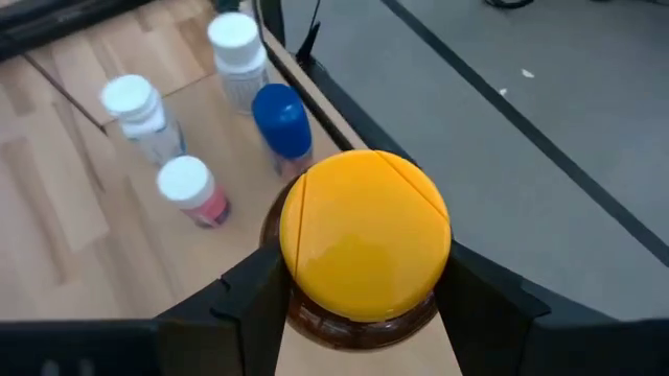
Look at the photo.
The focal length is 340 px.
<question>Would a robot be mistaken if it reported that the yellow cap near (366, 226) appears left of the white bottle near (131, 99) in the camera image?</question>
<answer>yes</answer>
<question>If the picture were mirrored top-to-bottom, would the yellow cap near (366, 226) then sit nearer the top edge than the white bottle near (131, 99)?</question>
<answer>yes</answer>
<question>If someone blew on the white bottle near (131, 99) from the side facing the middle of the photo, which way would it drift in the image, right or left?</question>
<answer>left</answer>
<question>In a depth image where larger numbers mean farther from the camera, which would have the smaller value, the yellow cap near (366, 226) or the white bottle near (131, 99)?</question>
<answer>the yellow cap</answer>
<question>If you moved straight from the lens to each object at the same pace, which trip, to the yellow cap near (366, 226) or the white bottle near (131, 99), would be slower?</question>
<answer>the white bottle</answer>
